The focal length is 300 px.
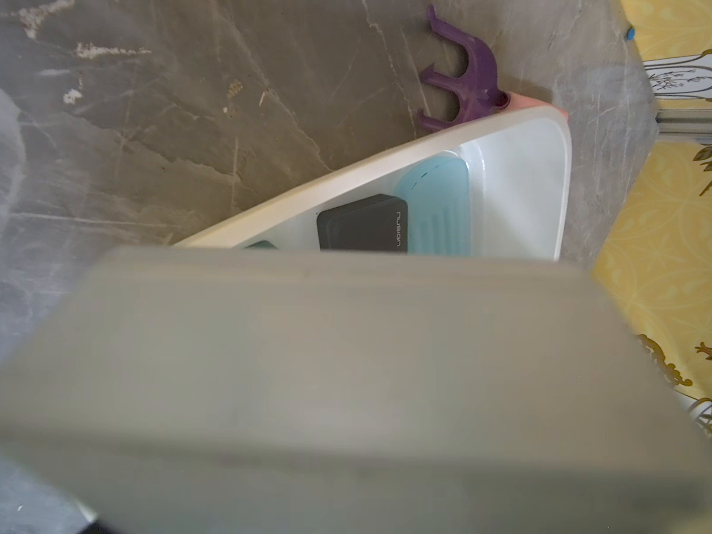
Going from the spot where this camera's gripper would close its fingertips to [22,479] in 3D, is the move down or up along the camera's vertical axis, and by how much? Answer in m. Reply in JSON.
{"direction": "down", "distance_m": 0.073}

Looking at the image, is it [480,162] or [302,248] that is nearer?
[302,248]

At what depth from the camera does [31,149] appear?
0.414 feet

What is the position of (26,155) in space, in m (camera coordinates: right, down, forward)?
(-0.153, -0.048, 0.126)

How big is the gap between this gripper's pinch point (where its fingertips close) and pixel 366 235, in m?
0.146

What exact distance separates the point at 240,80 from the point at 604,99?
1.549 ft

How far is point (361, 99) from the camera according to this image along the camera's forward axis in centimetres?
21.2

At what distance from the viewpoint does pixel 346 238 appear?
0.216m

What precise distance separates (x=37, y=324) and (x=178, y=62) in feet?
0.496

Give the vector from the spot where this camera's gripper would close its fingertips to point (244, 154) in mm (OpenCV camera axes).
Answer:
(-63, -114, 84)

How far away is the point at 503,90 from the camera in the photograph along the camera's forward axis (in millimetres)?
292

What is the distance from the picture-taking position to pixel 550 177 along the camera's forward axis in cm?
25.6

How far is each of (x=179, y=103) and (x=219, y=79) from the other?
25 mm

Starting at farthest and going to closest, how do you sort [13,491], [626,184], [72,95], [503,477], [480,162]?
[626,184] → [480,162] → [13,491] → [72,95] → [503,477]

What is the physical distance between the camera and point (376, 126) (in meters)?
0.227

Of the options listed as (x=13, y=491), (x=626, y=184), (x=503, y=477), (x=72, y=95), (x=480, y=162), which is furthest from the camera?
(x=626, y=184)

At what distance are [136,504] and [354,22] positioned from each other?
9.44 inches

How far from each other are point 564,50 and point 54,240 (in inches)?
18.25

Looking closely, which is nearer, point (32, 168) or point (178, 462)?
point (178, 462)

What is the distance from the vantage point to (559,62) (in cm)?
32.7

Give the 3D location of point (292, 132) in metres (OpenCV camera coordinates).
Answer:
(-0.043, -0.083, 0.192)

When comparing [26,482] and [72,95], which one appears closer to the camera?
[72,95]

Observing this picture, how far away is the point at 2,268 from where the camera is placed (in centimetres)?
13.4

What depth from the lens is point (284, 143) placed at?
0.627 feet

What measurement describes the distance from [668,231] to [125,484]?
0.804 metres

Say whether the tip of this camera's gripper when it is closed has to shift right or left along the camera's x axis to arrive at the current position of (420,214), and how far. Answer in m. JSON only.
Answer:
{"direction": "right", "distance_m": 0.060}

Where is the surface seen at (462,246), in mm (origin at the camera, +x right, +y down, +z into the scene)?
(103, -19, 300)
